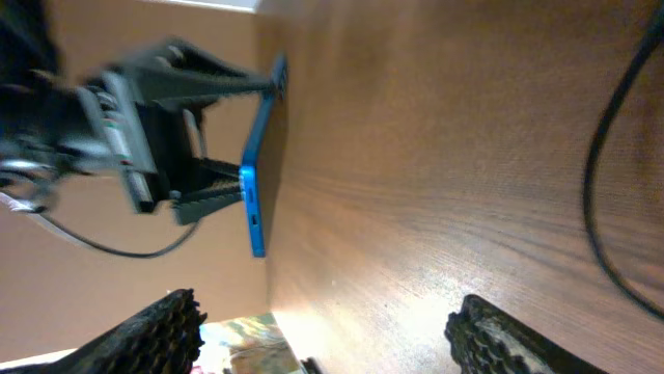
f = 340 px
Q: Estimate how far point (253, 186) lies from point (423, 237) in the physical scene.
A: about 179 mm
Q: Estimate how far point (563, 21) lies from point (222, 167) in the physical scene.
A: about 247 mm
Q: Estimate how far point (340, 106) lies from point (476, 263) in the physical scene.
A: about 264 mm
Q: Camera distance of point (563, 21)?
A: about 176 mm
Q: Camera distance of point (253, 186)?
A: about 172 mm
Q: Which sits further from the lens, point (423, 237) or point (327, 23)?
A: point (327, 23)
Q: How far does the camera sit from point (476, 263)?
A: about 241 mm
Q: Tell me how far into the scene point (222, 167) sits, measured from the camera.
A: about 279 mm
